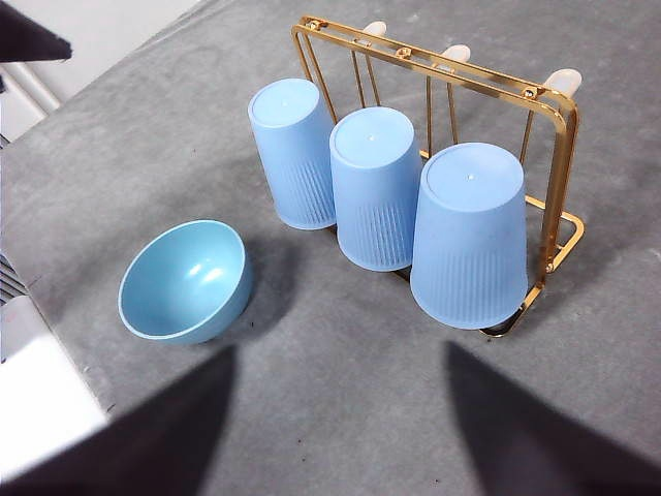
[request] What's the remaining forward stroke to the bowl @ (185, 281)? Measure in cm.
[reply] About 30.6 cm.
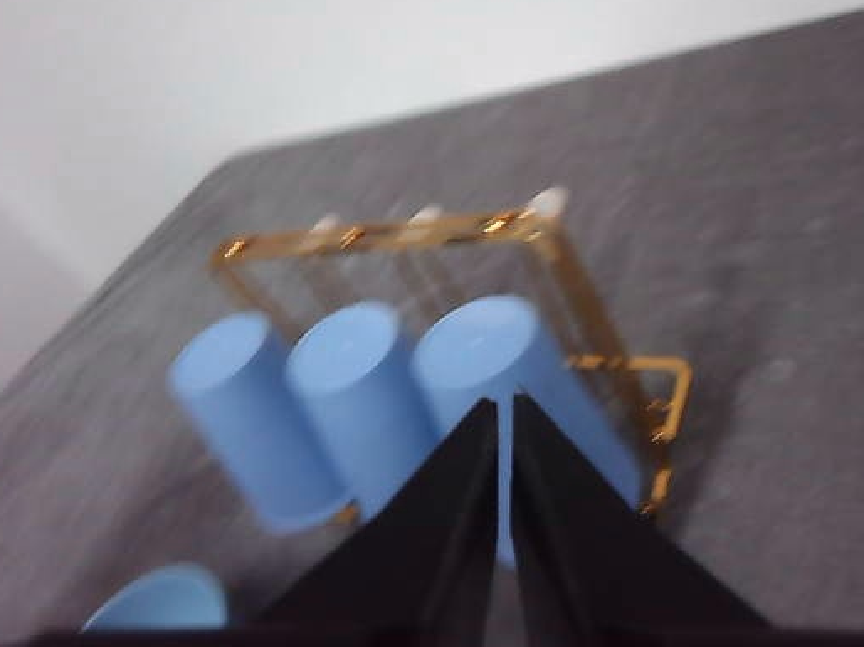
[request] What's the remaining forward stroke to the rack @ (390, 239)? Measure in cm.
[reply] About 23.5 cm.
